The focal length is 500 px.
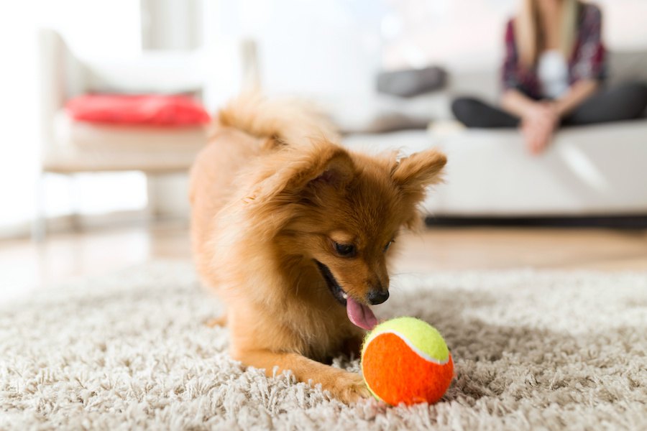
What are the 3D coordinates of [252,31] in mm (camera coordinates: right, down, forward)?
(-993, -2577, 7020)

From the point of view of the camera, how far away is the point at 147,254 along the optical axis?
130 inches

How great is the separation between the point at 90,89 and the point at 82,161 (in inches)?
40.4

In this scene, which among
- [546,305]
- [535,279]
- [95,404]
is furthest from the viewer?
[535,279]

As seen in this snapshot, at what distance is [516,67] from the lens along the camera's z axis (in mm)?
4070

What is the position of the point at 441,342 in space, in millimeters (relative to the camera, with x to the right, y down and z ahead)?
(239, 258, 1017)

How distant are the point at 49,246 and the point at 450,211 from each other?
311cm

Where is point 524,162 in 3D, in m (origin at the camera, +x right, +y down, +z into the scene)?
(1.52, -0.40, 3.79)

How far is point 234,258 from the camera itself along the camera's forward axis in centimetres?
128

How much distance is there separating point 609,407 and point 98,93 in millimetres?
4455

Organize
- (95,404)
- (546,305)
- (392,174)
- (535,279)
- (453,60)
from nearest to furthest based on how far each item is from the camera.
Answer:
(95,404) < (392,174) < (546,305) < (535,279) < (453,60)

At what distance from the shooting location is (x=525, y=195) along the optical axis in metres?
3.84

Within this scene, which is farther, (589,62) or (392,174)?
(589,62)

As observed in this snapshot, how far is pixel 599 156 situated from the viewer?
3613mm

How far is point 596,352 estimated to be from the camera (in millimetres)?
1288

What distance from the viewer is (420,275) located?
235cm

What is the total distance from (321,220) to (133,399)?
573 mm

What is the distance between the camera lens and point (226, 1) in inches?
271

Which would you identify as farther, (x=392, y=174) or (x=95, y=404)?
(x=392, y=174)

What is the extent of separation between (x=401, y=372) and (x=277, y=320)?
42cm

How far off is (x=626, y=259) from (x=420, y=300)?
1.49 m

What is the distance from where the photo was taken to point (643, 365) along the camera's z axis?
120 cm

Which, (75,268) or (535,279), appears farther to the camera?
(75,268)
